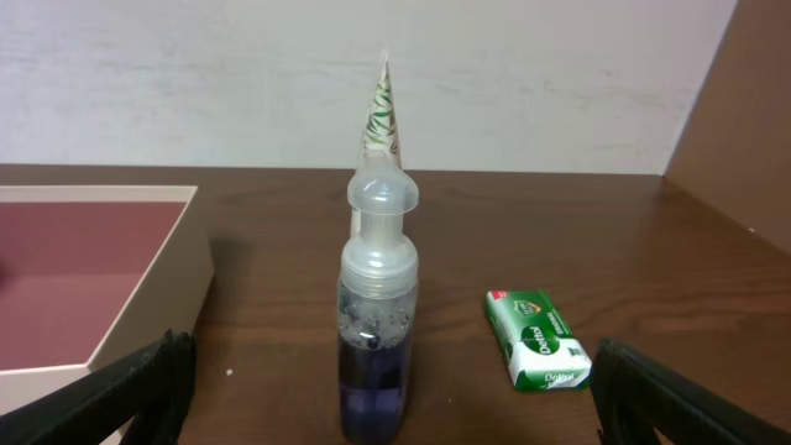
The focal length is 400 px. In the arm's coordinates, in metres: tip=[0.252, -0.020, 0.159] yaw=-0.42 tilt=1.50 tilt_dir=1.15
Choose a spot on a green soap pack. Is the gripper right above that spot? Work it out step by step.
Green soap pack: at (548, 360)
Where the gripper would land: below the image
Error right in the image: about 0.113 m
Error up in the image: about 0.135 m
Image right, in the arm's axes = (cos(yaw), sin(yaw)) = (cos(-0.42), sin(-0.42)) = (0.913, -0.408)
Image up, in the arm's axes = (-sin(yaw), cos(yaw)) = (0.408, 0.913)
Move = error right * image right + error up * image up = 0.113 * (0.913, -0.408) + 0.135 * (0.408, 0.913) = (0.158, 0.077) m
Target = tip + move = (0.252, -0.020) + (0.158, 0.077) = (0.410, 0.057) m
Length of the move = sqrt(0.158^2 + 0.077^2) = 0.176 m
Lined up (within 0.02 m)? 0.176 >= 0.02, so no
